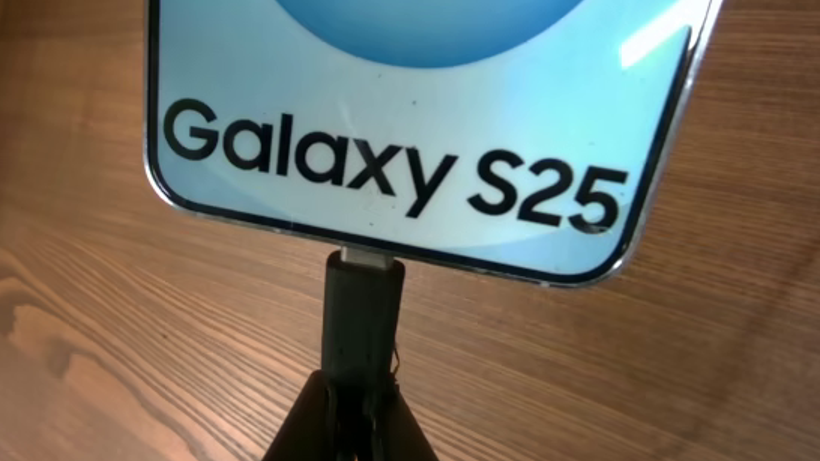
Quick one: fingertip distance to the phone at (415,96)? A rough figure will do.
6 centimeters.
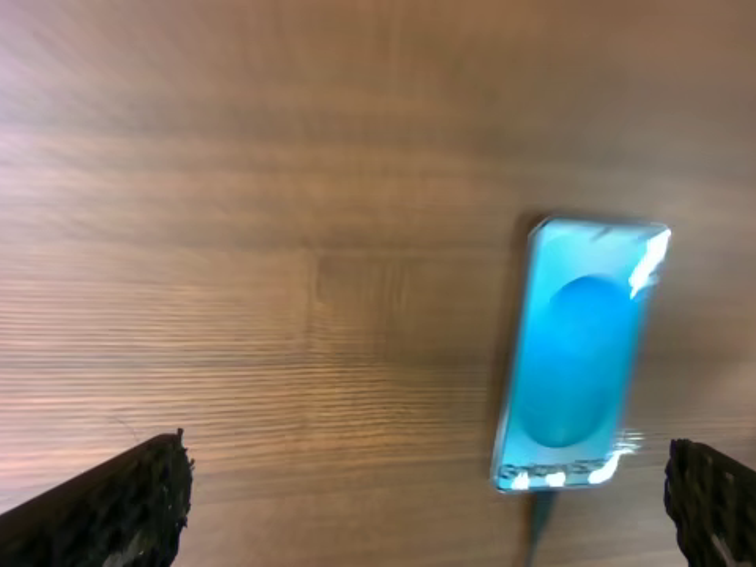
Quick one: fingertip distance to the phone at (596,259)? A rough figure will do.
18 centimeters.
